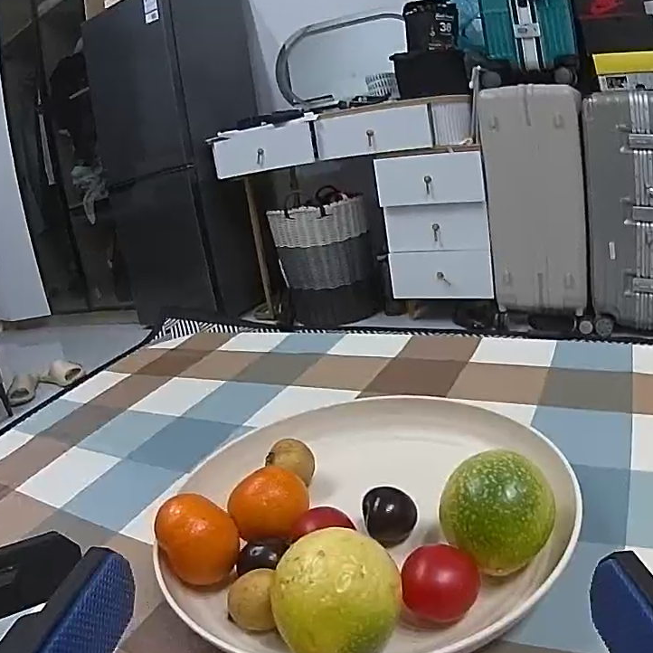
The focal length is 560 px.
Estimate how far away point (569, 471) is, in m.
0.26
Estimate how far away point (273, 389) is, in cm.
48.9
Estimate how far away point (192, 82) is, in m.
2.03
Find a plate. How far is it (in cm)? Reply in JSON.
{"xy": [404, 441], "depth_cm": 35.5}
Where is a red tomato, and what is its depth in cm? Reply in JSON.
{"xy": [439, 576], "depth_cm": 21.7}
